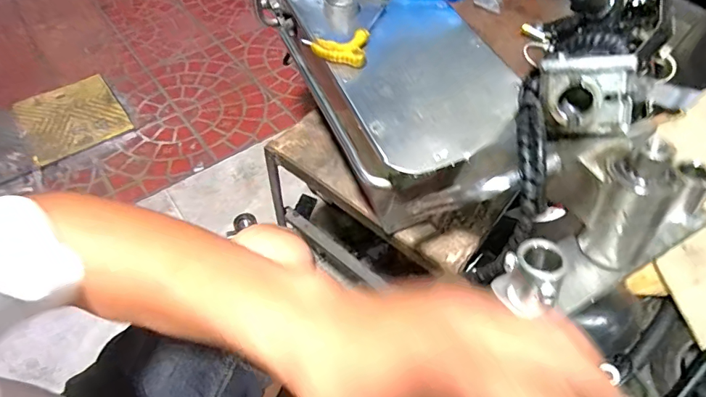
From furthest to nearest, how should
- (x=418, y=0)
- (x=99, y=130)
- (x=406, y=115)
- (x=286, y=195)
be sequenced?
(x=99, y=130) > (x=286, y=195) > (x=418, y=0) > (x=406, y=115)

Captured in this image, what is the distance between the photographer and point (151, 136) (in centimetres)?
115.4

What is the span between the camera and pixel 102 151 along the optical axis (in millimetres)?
1131

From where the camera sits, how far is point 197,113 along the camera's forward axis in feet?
3.965

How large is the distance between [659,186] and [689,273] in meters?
0.721

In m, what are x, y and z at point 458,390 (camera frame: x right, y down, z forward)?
(0.041, 0.075, 0.171)

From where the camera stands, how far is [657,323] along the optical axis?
0.869 meters

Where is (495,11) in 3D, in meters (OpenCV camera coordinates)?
(0.306, -0.405, 0.918)

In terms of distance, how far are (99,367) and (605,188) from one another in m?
0.586

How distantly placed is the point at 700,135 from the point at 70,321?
1270 millimetres

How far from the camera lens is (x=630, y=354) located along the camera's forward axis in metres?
0.857

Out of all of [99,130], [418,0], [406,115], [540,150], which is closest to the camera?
[540,150]

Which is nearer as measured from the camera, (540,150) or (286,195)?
(540,150)

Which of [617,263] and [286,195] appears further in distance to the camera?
[286,195]

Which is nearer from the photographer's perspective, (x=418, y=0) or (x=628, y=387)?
(x=418, y=0)

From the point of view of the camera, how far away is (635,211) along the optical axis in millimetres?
309

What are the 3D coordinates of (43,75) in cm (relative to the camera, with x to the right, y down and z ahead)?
(-100.5, -40.3, 137.3)

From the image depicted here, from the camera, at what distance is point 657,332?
86.1 centimetres

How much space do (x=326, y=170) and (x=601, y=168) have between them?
411mm

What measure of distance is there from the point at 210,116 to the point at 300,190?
388 mm

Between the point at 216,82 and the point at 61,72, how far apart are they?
0.543 m

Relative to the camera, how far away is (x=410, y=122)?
1.612 ft

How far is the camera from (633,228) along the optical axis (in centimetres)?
31.8
